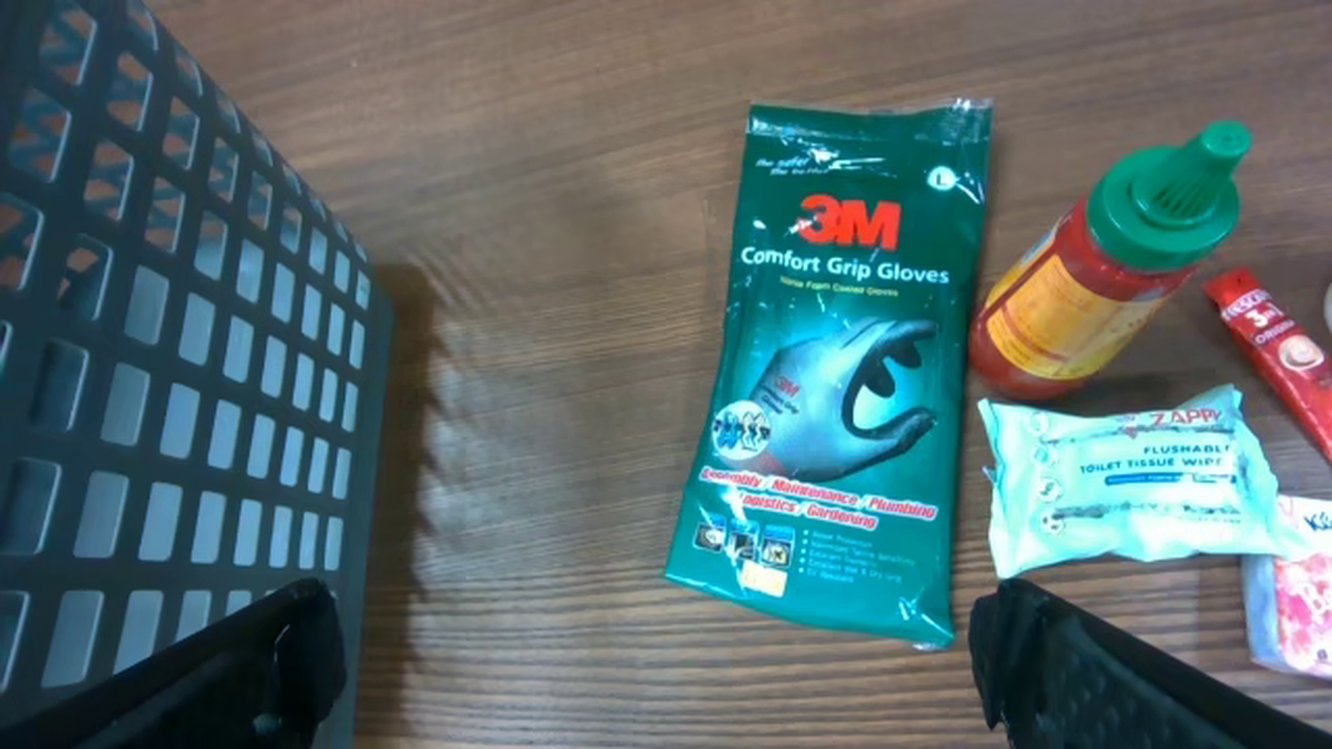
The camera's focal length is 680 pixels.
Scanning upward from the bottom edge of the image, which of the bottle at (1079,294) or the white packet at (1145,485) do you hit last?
the bottle
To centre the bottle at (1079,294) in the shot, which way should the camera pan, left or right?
right
